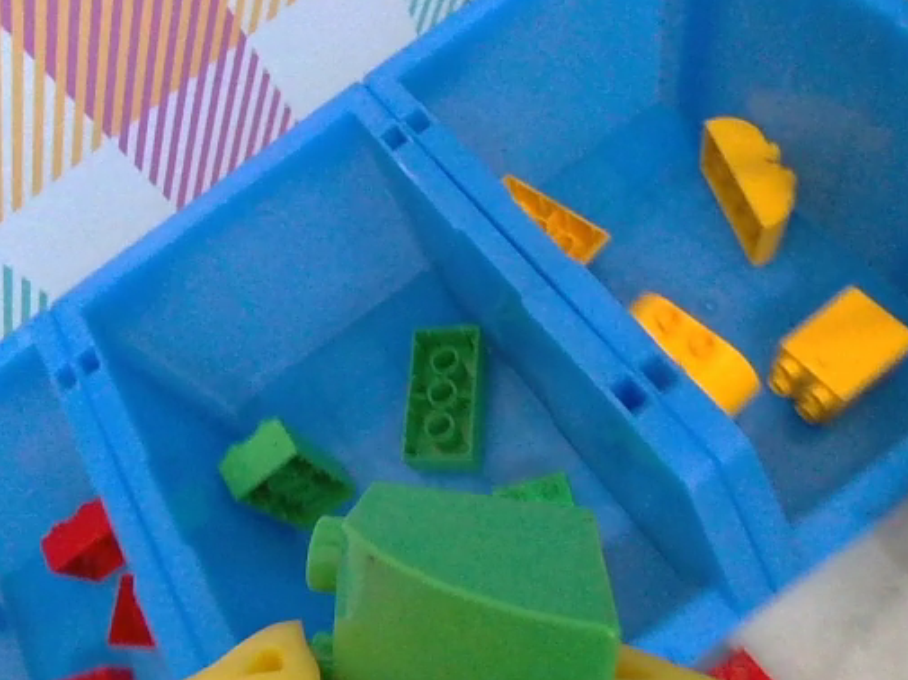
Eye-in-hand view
With x increasing to the right across the image, is the x-coordinate of the green brick at 274,472 less than that of the red lego at 80,547? Format: JSON
=> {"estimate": "no"}
If you're looking at the yellow lego at 754,187 in the image and want to look at the green brick at 274,472 next, which way do you shift your gaze, right or left? Format: JSON
=> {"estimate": "left"}
If this photo were rotated a full 360 degrees, would the yellow lego at 754,187 end up to the right or left of the red lego at 80,547? Format: JSON
=> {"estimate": "right"}
